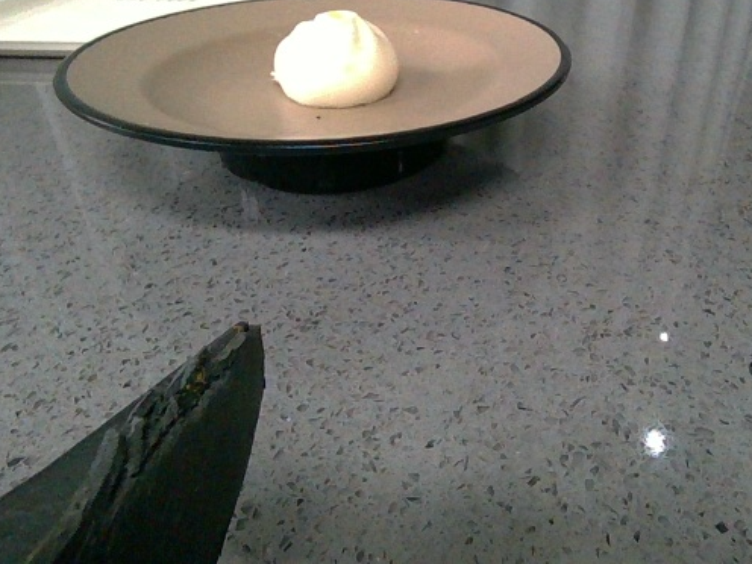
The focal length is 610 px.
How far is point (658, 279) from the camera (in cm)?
20.7
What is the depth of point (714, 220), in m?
0.240
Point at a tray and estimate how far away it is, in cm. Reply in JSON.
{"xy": [49, 18], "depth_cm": 51.3}
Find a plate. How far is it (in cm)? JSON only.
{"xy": [181, 79], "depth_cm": 29.5}
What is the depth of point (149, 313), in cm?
19.1
